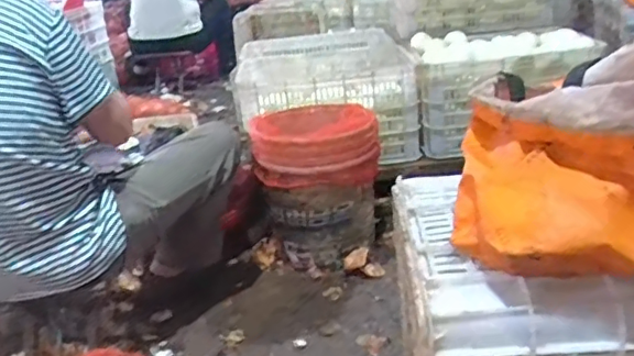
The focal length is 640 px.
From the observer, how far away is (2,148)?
0.990 meters

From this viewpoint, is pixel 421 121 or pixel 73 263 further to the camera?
pixel 421 121

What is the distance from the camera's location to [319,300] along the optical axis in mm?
1572

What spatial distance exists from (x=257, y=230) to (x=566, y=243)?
1.359m

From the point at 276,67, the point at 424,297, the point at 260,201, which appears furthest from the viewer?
the point at 276,67

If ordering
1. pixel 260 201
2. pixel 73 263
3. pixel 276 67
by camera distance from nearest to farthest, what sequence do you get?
1. pixel 73 263
2. pixel 260 201
3. pixel 276 67

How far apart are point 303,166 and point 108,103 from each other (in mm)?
504

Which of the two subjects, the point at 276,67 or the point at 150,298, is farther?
the point at 276,67

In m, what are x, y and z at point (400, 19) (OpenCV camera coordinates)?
(0.299, -0.571, 2.286)

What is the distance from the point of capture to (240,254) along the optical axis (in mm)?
1804

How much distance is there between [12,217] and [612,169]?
894 millimetres

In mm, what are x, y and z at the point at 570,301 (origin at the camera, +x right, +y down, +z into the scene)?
(227, 111, 570)

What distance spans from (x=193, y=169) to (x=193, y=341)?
376 millimetres

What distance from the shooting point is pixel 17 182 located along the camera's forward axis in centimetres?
102.4

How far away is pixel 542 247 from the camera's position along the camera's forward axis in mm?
537

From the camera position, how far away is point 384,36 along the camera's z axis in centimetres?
247.2

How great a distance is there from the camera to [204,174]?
1.336 meters

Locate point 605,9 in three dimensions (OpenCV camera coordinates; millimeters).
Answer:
(1062, -621, 2339)

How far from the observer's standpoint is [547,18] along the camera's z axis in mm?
2043

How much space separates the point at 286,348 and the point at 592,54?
1208 mm

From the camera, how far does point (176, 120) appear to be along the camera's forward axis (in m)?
1.957

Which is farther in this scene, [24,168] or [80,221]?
[80,221]

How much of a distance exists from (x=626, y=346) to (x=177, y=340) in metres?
1.009
